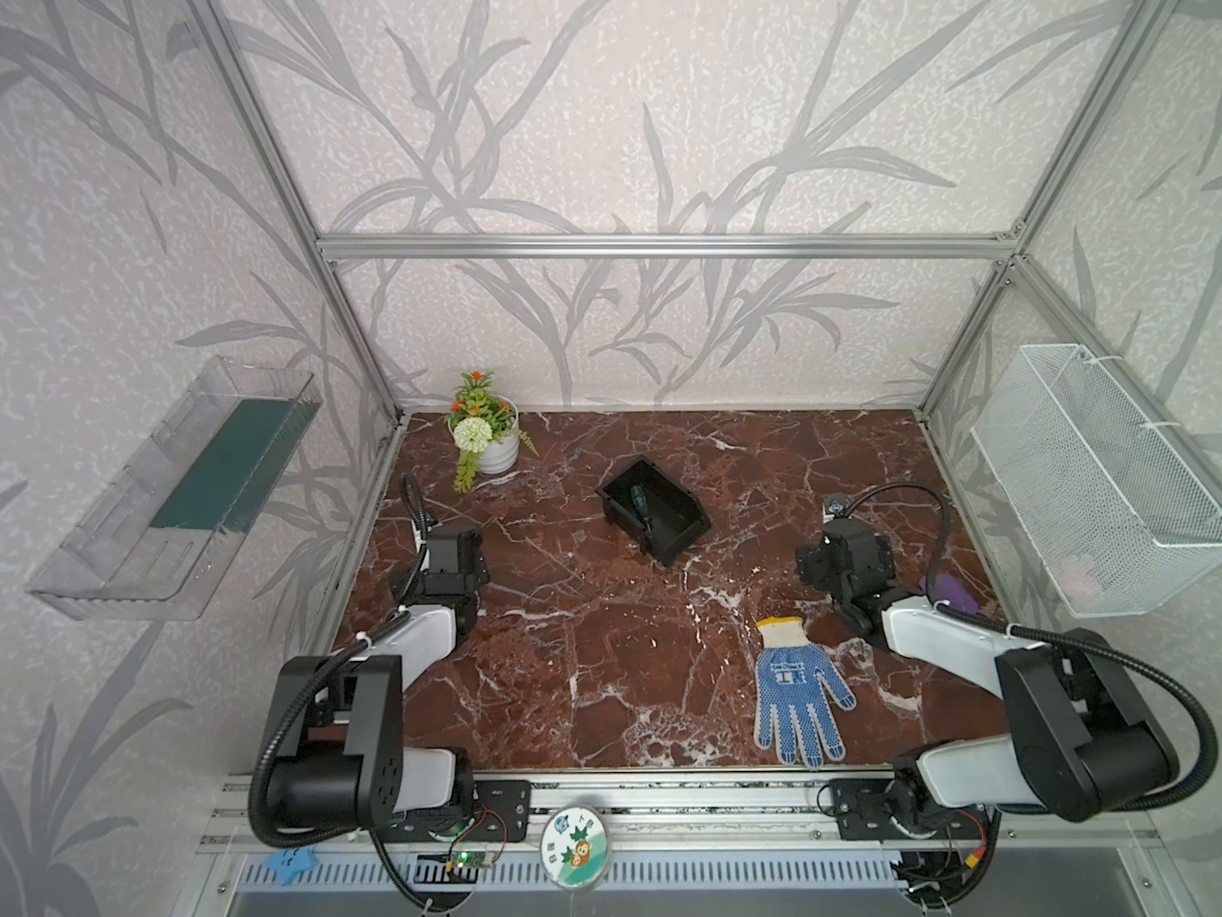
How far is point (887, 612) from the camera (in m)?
0.647
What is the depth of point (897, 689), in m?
0.858
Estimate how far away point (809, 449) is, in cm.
117.3
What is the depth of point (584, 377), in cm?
121.5
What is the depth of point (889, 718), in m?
0.835
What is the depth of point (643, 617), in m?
0.937
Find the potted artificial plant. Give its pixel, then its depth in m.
(482, 423), 0.990 m
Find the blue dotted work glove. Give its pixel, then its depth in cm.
(795, 678), 86.3 cm
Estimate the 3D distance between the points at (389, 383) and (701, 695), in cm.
88.7
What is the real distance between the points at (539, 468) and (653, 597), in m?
0.365
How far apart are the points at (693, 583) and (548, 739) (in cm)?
33.7
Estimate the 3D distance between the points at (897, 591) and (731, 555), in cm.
35.4
